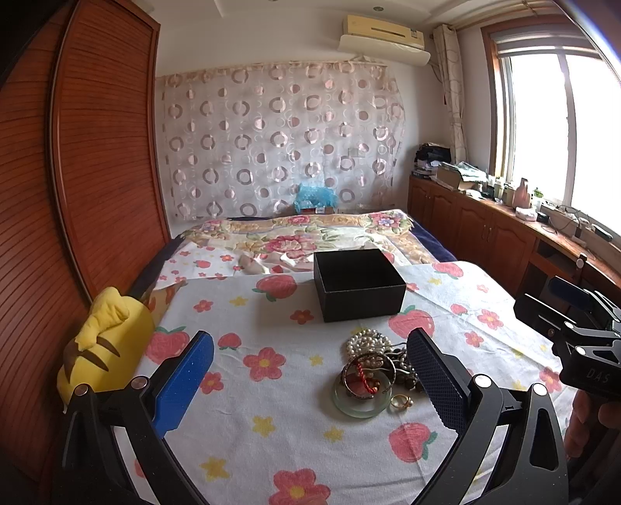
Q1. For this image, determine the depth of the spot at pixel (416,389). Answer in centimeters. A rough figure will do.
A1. Approximately 24 centimeters.

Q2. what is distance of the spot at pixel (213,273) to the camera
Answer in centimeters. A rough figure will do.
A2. It's 95 centimeters away.

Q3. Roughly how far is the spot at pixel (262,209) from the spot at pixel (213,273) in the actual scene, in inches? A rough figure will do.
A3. About 53 inches apart.

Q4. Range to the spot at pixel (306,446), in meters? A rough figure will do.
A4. Roughly 0.19 meters from the viewpoint.

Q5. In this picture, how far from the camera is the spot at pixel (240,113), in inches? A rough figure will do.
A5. Depth: 68 inches.

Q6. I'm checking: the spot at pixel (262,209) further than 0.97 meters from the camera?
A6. Yes.

